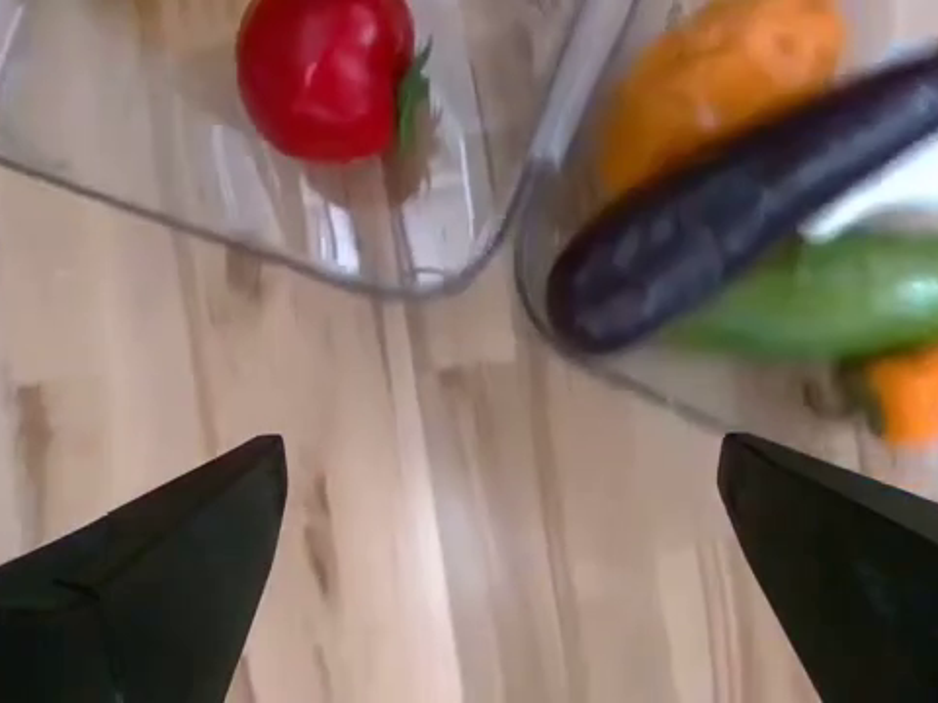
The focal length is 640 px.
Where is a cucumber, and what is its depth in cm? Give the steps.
Position in the image: (870, 293)
Endpoints: (838, 240), (861, 355)
Size in the image = sqrt((861 - 838)^2 + (355 - 240)^2) = 117 px
Physical size: about 4.3 cm
Distance = focal length * physical size / size in the image = 640 * 4.3 / 117 = 23.5 cm
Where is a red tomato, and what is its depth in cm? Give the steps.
Position in the image: (323, 49)
Endpoints: (239, 81), (423, 81)
Size in the image = 423 - 239 = 184 px
Physical size: about 6.7 cm
Distance = focal length * physical size / size in the image = 640 * 6.7 / 184 = 23.3 cm
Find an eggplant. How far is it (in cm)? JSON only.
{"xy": [684, 233], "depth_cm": 18.8}
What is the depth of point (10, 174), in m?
0.282
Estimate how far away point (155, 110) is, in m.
0.280
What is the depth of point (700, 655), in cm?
26.1
